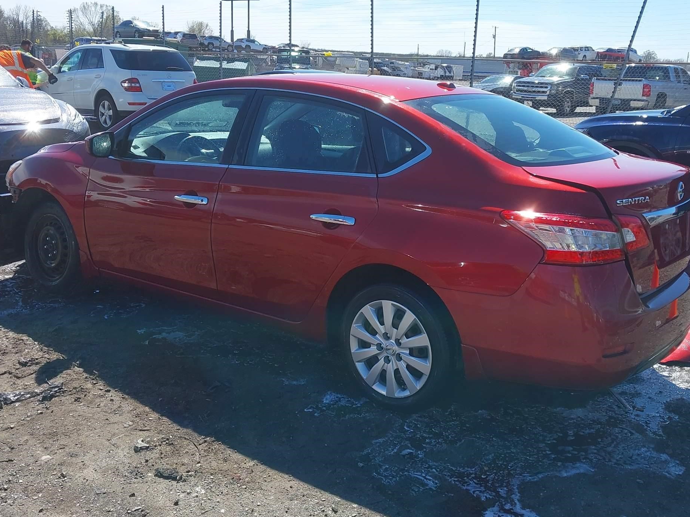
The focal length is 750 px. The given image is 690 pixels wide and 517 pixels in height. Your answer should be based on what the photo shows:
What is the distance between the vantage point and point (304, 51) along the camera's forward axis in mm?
23489

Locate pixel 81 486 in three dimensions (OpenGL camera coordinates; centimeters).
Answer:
(-110, -96, -318)

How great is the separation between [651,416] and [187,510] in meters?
2.34

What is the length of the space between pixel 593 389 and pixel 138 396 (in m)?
2.29

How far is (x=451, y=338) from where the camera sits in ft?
11.5

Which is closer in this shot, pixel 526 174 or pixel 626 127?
pixel 526 174

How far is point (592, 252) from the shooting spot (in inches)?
123

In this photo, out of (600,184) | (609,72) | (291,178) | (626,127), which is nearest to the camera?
(600,184)

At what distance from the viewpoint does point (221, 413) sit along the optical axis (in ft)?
12.4

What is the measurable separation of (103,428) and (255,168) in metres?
1.56

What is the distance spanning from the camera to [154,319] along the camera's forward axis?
16.6 feet

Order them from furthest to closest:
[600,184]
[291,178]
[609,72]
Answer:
[609,72] → [291,178] → [600,184]

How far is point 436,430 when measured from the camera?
143 inches

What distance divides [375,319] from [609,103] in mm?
14920

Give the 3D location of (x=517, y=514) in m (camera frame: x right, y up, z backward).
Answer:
(0.69, -1.02, -2.98)

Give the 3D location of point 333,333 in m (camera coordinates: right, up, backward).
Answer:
(-0.06, -0.40, -3.96)

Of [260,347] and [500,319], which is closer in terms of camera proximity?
[500,319]

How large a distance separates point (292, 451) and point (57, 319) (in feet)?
7.76

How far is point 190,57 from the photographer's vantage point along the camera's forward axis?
1159 inches

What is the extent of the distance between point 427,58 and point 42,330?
763 inches

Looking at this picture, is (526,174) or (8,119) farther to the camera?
(8,119)

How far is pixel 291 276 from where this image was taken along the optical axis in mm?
3976

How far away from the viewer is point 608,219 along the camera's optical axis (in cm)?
316
